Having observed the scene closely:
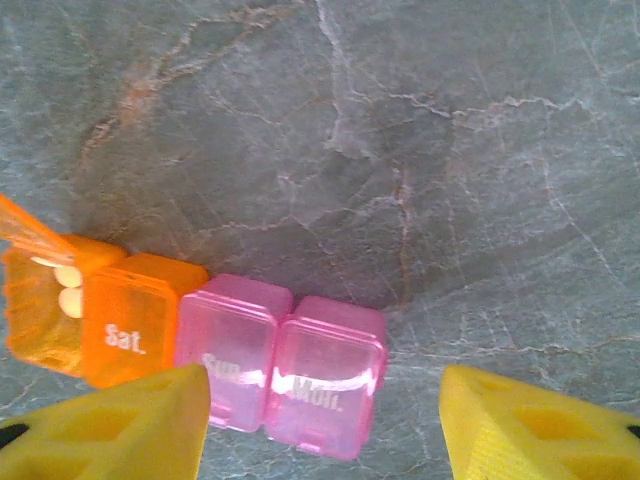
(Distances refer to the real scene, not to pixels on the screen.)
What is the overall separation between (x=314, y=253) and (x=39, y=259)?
0.277 feet

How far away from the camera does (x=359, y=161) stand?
0.110 meters

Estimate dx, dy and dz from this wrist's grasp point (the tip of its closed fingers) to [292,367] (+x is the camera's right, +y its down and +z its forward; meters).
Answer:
(-0.009, 0.000, 0.012)

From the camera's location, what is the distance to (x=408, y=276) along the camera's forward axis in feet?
0.381

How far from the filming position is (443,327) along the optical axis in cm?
11.8

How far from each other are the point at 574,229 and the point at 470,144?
1.43 inches

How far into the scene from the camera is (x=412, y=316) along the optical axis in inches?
4.68

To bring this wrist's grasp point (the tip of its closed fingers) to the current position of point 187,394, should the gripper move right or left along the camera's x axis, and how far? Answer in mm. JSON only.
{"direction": "left", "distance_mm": 28}

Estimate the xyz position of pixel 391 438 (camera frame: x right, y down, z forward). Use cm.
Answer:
(2.3, 6.8, 13.0)

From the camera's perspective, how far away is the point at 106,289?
0.110 metres

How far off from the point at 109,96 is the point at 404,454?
150 mm

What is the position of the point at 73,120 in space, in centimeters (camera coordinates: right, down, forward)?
(-8.0, -3.7, 12.3)

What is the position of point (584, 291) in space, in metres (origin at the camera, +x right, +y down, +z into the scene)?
(0.072, 0.015, 0.108)

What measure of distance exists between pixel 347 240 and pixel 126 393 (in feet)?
0.223

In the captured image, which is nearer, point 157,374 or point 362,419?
point 157,374

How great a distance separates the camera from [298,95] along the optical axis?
10.9 centimetres

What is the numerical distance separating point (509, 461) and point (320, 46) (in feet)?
0.335

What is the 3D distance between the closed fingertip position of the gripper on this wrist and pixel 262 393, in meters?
0.025

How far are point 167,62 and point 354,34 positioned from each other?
5.5 centimetres

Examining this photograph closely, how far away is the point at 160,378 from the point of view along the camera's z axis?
8.2cm

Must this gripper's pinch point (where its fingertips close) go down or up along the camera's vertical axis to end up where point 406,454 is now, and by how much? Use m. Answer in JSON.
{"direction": "down", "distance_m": 0.038}

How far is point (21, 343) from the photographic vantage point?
0.124m

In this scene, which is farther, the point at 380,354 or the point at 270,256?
the point at 270,256

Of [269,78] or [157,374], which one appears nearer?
[157,374]

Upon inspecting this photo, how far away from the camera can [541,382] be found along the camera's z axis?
11.6 centimetres
